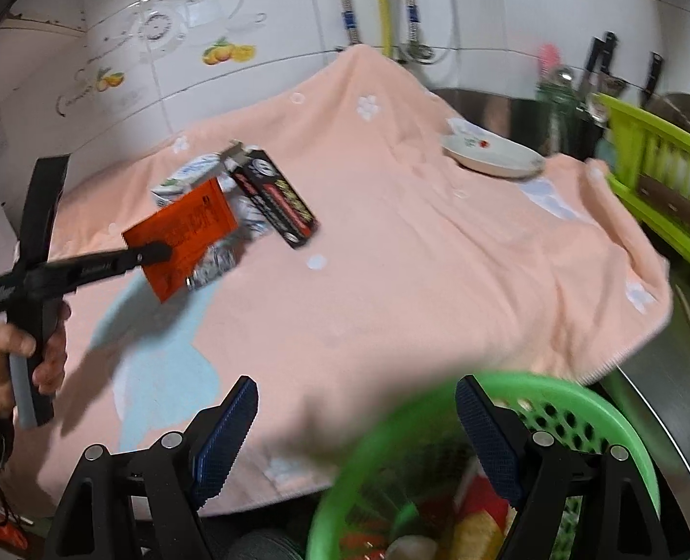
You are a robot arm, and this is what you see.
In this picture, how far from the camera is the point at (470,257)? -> 0.258 meters
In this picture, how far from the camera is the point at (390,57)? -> 0.503 meters
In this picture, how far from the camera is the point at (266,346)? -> 0.224 meters
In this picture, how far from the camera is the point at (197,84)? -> 0.429 meters
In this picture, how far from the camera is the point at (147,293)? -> 0.310 meters
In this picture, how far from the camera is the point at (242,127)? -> 0.485 meters
